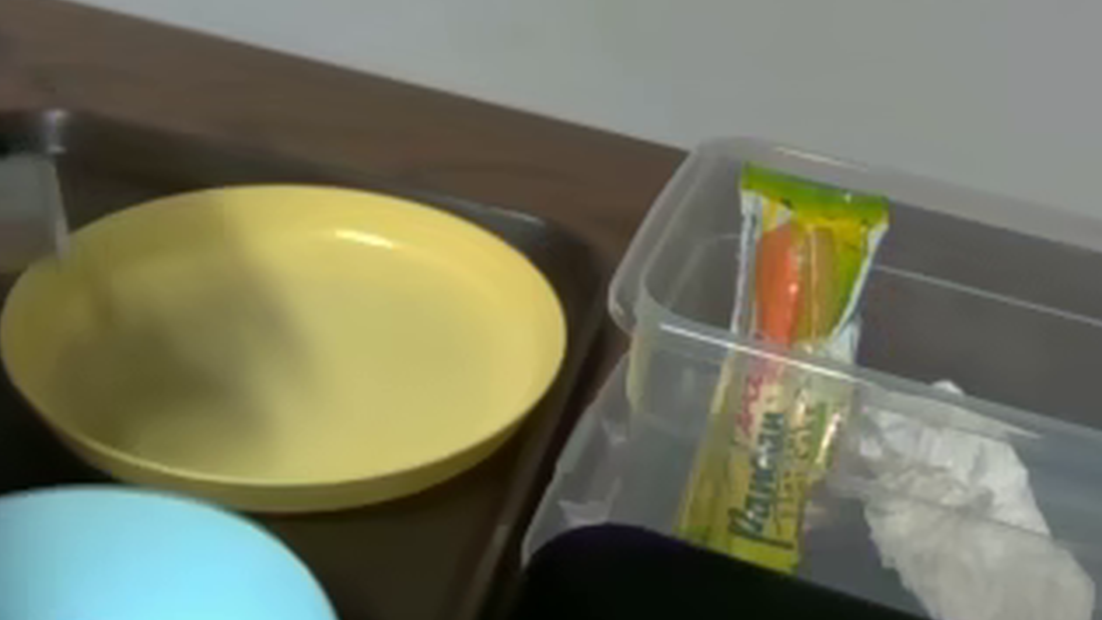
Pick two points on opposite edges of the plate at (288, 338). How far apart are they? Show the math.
Physical size ≈ 17.9 cm
Opposite edges: (1, 348), (561, 348)
Size in pixels = 561 - 1 = 560 px
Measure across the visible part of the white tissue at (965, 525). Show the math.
Physical size ≈ 4.5 cm
Opposite edges: (894, 569), (1029, 488)
Size in pixels = √((1029 - 894)² + (569 - 488)²) = 157 px
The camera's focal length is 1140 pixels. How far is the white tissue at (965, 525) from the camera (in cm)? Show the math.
Distance = focal length × physical size / size in pixels = 1140 × 4.5 / 157 = 32.7 cm
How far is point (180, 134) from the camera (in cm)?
51.1
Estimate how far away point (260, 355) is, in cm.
39.5
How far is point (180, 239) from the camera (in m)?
0.44
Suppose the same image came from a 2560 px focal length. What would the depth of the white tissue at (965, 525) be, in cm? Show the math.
Distance = focal length × physical size / size in pixels = 2560 × 4.5 / 157 = 73.4 cm
